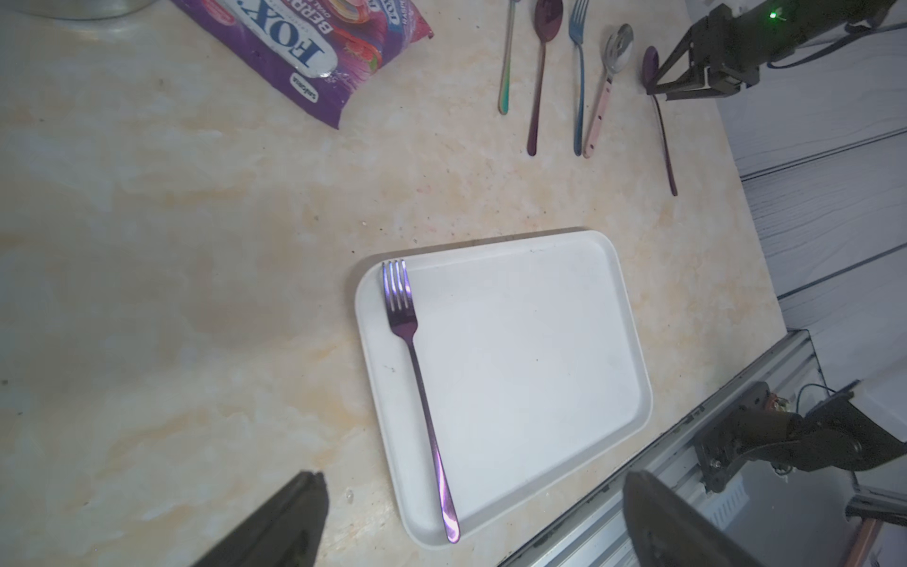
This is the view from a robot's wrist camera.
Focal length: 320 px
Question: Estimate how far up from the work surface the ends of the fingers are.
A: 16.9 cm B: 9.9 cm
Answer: A

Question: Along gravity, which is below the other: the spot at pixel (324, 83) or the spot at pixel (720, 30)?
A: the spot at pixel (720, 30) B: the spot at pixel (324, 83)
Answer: B

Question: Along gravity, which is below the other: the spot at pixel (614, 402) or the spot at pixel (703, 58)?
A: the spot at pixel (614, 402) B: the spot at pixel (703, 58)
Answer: A

